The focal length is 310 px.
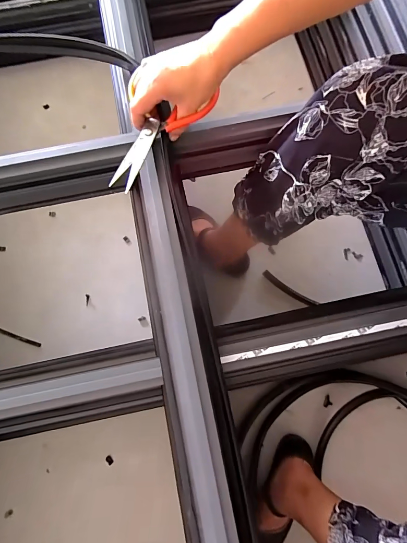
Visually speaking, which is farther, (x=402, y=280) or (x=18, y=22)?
(x=18, y=22)

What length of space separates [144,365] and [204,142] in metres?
0.344

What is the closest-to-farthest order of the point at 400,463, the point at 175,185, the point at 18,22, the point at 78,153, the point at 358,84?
the point at 358,84, the point at 78,153, the point at 175,185, the point at 400,463, the point at 18,22

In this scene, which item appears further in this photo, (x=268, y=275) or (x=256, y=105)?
(x=256, y=105)

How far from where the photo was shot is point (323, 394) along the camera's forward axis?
738mm

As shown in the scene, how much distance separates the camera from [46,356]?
74.0cm

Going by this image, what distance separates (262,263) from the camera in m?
0.831

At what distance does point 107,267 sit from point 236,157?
0.466 meters

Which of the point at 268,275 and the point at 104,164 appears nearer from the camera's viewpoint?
the point at 104,164

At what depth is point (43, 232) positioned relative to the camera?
812 mm

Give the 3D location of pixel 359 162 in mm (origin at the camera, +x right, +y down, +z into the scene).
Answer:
(178, -125, 352)

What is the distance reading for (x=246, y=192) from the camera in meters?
0.542

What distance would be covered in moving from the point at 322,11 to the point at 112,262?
0.670 meters

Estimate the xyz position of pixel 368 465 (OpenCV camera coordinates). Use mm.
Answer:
(380, 448, 737)

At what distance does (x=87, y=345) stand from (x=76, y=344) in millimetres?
29

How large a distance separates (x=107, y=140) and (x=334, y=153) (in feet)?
1.014

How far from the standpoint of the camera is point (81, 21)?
2.801 feet

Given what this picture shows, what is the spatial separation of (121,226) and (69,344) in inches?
12.71

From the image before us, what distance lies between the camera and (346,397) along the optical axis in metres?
0.724

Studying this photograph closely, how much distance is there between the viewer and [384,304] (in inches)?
21.30

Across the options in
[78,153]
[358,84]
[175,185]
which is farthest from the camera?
[175,185]

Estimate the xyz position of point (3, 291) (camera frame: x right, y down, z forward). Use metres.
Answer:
(-0.512, 0.049, 0.787)

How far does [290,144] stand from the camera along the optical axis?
406 mm
